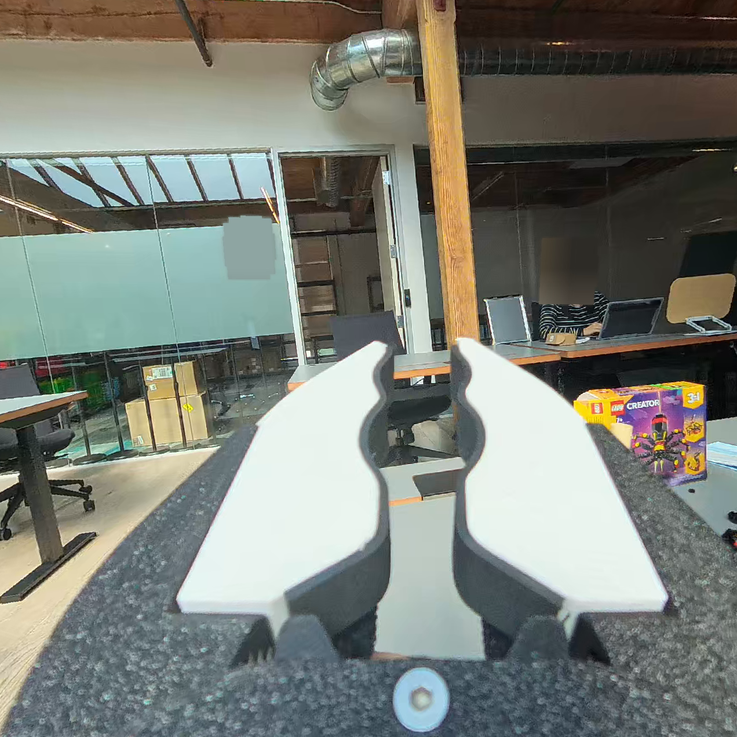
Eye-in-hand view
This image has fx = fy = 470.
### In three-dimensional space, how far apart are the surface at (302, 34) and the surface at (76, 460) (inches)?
about 153.6 in

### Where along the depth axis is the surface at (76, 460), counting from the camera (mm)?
about 4199 mm

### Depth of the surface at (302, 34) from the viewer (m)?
about 3.821 m

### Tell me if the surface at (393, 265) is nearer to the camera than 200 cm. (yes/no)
no

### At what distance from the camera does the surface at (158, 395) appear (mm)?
about 4264 mm

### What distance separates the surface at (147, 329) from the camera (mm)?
about 4075 mm

